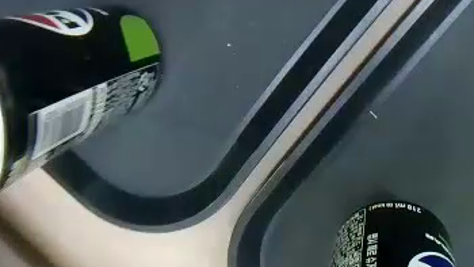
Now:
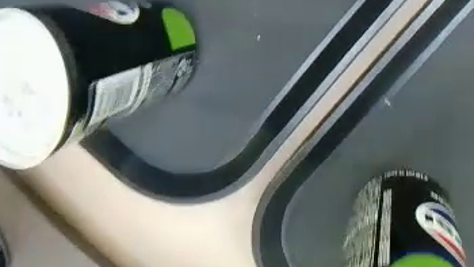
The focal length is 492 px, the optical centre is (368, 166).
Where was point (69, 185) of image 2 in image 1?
[34, 210]
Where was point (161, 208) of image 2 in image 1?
[131, 234]
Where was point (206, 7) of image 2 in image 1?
[169, 14]
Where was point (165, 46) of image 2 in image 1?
[123, 60]
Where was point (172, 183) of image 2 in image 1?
[138, 209]
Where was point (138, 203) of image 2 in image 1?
[107, 230]
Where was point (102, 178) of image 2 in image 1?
[67, 203]
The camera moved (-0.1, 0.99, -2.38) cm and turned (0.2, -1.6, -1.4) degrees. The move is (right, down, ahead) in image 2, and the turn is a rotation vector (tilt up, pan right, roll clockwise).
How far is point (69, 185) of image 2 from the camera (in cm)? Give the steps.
Match in image 1: (34, 210)
Lens distortion: too large to triangulate
Depth by eye ≈ 26.2 cm
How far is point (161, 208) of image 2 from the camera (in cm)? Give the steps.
Match in image 1: (131, 234)
Lens distortion: too large to triangulate
Depth by eye ≈ 26.5 cm
